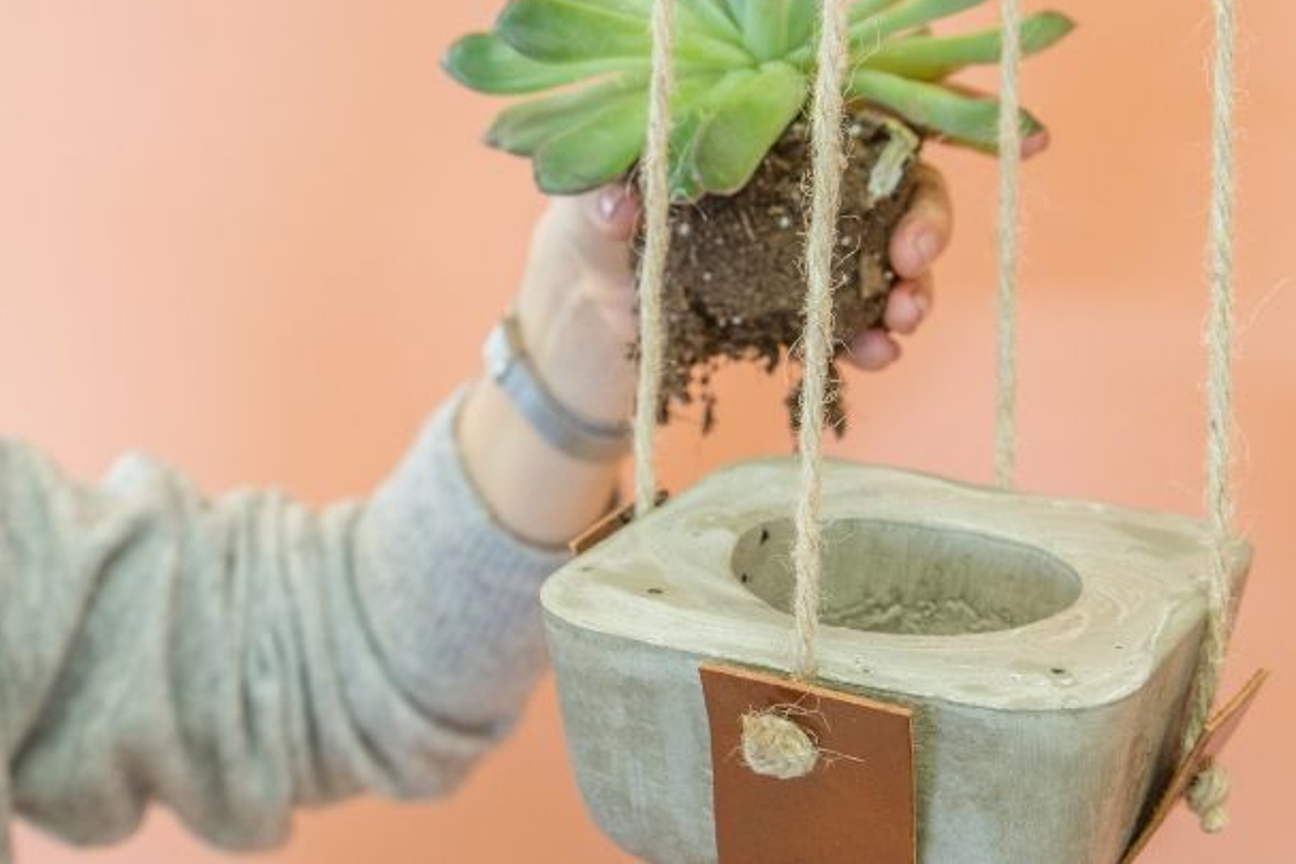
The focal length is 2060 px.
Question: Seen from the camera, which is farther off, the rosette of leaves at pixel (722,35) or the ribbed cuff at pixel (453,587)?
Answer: the ribbed cuff

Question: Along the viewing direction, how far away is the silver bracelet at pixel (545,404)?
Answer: 67.5 centimetres

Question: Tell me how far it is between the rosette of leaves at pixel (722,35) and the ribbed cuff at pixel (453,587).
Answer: 23.9 centimetres

